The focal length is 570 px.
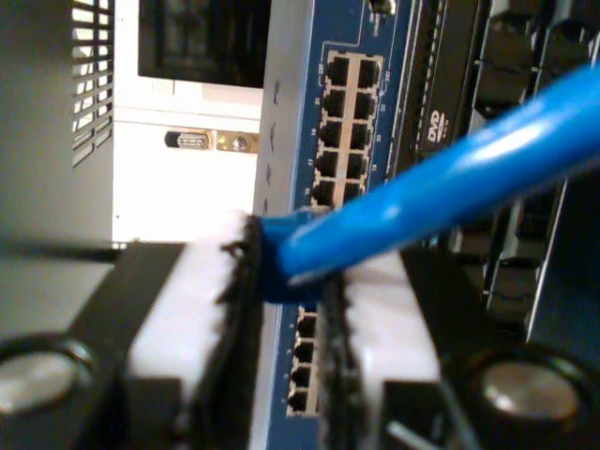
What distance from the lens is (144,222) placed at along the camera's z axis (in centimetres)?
302.3

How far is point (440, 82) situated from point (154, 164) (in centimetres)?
283.1

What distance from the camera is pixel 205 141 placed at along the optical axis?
298.5 cm

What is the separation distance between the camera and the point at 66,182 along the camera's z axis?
1.530 feet

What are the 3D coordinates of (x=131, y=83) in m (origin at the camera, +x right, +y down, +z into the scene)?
(-0.822, -0.654, 2.698)

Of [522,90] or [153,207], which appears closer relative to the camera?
[522,90]

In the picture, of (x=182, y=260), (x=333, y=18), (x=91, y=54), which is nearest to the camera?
(x=182, y=260)

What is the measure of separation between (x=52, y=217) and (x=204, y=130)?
2585 millimetres

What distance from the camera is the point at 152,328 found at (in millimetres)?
69

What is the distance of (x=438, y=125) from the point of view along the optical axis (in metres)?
0.26

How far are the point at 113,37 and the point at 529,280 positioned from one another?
0.49 metres

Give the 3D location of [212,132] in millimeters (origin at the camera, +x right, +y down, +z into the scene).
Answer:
(-492, -471, 2976)

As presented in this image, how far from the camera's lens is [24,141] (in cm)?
36.4

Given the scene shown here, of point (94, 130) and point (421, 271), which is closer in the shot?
point (421, 271)

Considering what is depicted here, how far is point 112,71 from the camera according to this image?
605 millimetres

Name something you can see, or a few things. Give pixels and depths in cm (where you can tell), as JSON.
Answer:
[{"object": "blue Ethernet cable", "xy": [450, 183]}, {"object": "blue network switch", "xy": [309, 123], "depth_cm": 26.5}]

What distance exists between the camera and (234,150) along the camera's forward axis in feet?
9.95

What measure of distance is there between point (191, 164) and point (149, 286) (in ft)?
9.77
